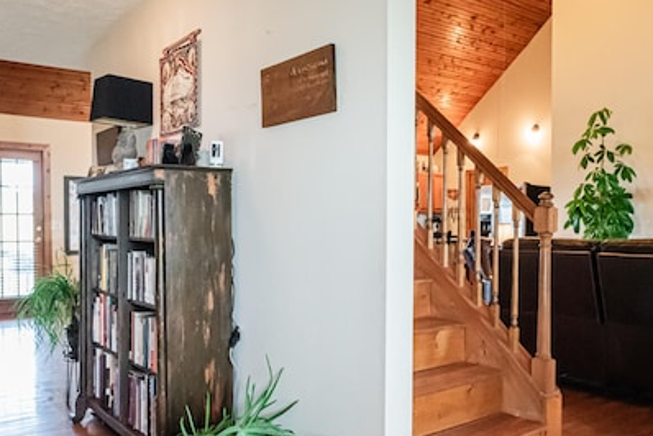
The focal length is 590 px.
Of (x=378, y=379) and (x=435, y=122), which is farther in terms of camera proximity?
(x=435, y=122)

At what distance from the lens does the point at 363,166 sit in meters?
1.98

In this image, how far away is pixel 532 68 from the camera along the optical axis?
887 cm

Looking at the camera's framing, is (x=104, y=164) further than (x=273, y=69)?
Yes

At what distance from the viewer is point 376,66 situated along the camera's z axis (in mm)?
1933

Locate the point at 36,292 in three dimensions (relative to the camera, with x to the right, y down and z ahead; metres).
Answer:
(-1.78, 0.46, 3.65)

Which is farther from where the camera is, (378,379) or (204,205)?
(204,205)

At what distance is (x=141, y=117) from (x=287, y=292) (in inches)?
67.0

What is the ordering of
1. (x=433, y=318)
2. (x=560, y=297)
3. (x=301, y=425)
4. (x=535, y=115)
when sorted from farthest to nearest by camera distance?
(x=535, y=115) > (x=560, y=297) > (x=433, y=318) > (x=301, y=425)

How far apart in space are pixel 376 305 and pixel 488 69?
785cm

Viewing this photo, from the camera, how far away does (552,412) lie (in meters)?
2.68

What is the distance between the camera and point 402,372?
1938 mm

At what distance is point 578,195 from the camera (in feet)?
19.9

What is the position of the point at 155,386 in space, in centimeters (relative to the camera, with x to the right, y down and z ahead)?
(-75, 74, 258)

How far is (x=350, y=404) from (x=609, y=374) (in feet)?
7.57

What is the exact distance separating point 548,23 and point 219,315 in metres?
7.98

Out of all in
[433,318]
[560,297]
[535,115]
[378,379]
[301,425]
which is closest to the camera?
[378,379]

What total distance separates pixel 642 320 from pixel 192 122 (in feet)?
8.96

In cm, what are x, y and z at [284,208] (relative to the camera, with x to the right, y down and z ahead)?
(-17, -3, 235)

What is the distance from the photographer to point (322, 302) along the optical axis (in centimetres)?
216

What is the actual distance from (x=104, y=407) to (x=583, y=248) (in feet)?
9.50

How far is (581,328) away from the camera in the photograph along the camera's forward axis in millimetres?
3684

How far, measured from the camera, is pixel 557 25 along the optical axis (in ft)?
22.3
